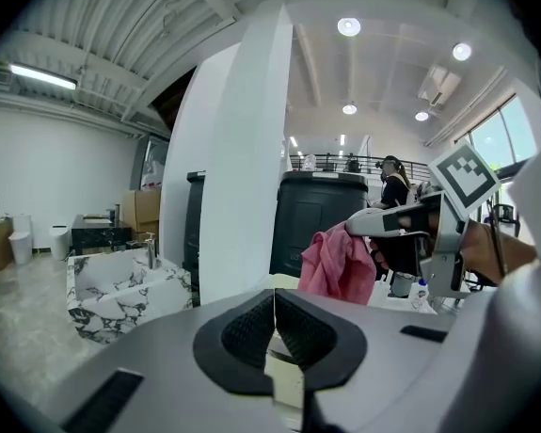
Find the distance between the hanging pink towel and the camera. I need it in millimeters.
~165 mm
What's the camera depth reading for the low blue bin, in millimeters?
not found
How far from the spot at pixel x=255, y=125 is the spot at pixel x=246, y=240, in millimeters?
~406 mm
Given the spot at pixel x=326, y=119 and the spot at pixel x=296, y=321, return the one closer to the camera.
the spot at pixel x=296, y=321
